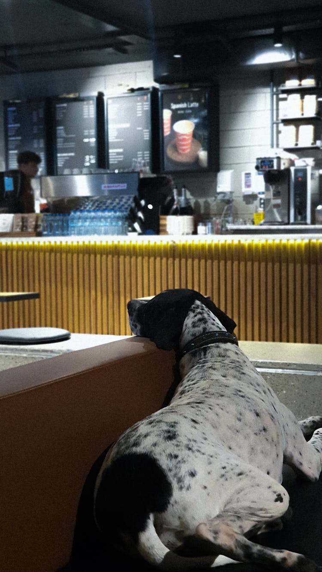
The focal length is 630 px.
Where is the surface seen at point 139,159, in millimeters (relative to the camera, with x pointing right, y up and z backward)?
(-302, 1797, -8938)

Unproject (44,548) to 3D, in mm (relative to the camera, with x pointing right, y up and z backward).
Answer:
(-280, -629, -1510)

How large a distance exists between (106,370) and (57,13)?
278 inches

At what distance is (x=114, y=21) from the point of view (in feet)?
26.2

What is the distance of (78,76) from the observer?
31.8 ft

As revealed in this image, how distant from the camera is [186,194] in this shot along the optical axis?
29.3ft

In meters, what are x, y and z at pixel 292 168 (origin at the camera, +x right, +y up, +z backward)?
(1.56, 1.39, -7.45)

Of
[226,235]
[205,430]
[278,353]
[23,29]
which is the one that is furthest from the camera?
[23,29]

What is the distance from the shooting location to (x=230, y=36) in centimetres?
835

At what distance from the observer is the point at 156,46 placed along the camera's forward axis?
865 cm

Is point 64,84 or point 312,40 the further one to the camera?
point 64,84

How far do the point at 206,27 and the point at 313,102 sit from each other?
66.5 inches

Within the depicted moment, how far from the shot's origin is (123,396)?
191 centimetres

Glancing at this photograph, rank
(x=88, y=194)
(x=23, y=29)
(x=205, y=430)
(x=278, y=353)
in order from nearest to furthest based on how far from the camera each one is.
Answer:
(x=205, y=430) → (x=278, y=353) → (x=88, y=194) → (x=23, y=29)

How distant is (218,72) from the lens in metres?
8.62

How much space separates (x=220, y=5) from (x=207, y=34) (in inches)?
28.6

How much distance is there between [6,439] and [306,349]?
2122mm

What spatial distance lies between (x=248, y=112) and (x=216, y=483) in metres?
7.79

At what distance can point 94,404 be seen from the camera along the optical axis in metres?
1.76

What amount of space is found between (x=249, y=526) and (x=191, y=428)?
0.27 meters

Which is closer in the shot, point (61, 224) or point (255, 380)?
point (255, 380)

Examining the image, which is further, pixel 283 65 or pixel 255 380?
pixel 283 65

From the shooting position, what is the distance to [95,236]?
6.27 meters
